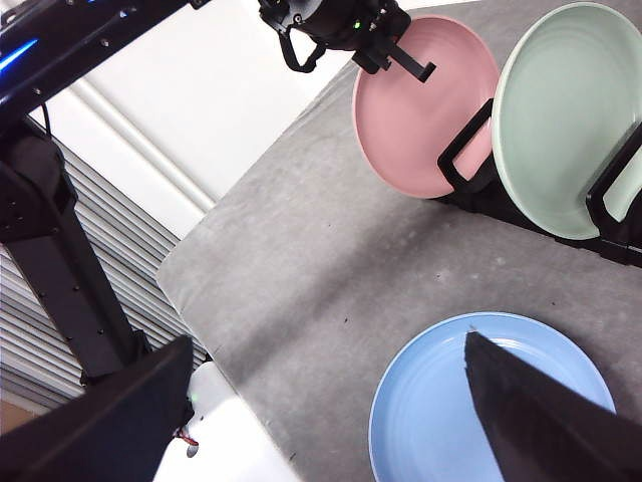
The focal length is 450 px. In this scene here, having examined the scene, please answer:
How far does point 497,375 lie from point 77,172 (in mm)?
1541

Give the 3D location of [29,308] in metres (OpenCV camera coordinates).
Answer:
(-0.931, 0.215, 1.413)

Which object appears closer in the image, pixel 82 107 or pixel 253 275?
pixel 253 275

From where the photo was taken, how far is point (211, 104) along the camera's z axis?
61.24 inches

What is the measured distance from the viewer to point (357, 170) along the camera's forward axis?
73.1 centimetres

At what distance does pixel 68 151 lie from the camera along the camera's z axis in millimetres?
1364

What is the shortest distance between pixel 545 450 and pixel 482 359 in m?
0.026

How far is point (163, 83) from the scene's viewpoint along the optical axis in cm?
145.0

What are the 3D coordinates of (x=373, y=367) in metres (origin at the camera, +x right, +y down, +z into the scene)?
(0.048, 0.137, 0.487)

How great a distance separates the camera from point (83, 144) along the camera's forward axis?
1.385m

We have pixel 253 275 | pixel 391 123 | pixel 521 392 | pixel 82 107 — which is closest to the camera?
pixel 521 392

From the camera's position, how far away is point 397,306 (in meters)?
0.518

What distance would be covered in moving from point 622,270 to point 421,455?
0.242 meters

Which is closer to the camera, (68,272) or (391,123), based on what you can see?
(68,272)

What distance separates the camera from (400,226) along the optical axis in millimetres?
597

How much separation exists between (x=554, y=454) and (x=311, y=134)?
0.856 m

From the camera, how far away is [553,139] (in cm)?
40.7

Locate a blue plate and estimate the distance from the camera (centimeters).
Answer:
(430,401), 42.1 centimeters
